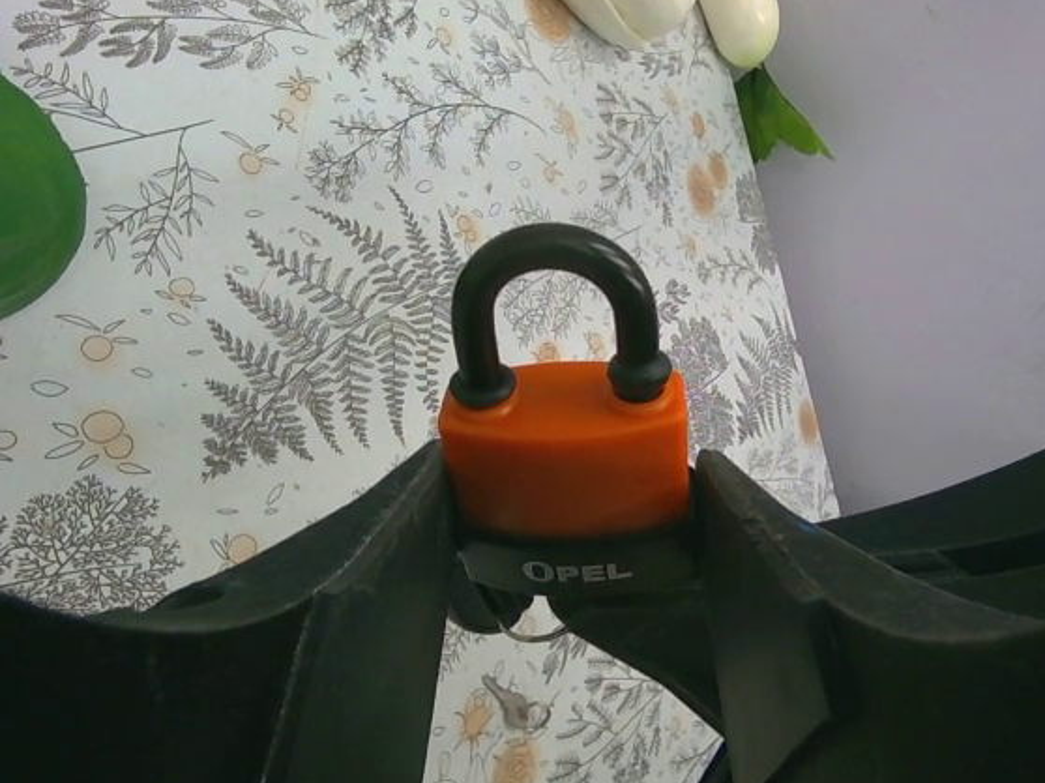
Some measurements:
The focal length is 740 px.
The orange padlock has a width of 1.6 inches.
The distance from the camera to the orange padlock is 4.8 inches.
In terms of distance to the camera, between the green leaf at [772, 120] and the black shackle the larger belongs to the green leaf.
